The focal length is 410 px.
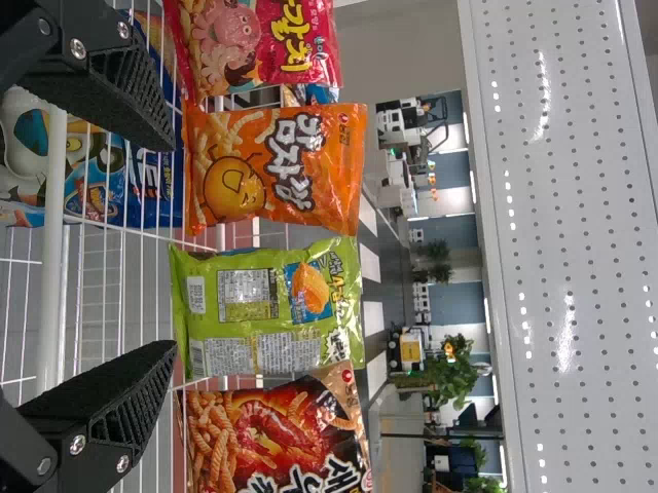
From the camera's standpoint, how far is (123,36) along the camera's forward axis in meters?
0.102

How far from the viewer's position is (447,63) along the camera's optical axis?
2.118 metres

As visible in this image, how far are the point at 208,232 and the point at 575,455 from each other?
50.2 cm

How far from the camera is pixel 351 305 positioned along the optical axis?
0.483 metres

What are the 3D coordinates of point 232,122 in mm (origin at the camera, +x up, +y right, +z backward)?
(143, -118, -476)

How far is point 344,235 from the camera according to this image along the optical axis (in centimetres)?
49.1

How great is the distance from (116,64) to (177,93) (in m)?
0.468

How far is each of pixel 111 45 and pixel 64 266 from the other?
2.067ft

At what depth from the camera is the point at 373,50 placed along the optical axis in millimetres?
2062

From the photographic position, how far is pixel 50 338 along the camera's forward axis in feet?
0.979

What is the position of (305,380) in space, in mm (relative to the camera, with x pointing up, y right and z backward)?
(-154, -31, -455)

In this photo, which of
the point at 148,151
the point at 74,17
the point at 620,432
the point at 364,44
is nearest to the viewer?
the point at 74,17

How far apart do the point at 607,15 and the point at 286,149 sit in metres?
0.402

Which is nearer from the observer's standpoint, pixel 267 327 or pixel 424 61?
pixel 267 327

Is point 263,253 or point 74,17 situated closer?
point 74,17

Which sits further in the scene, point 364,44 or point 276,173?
point 364,44

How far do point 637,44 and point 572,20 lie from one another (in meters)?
0.076

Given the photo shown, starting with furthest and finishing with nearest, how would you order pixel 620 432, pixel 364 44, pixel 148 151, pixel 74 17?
pixel 364 44 → pixel 148 151 → pixel 620 432 → pixel 74 17

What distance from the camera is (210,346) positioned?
441mm

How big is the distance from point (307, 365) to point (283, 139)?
0.262 m

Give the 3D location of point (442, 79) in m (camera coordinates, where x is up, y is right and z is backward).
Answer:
(0.922, 0.608, -2.251)

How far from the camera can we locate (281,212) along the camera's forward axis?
0.496 metres

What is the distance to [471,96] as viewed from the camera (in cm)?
48.8
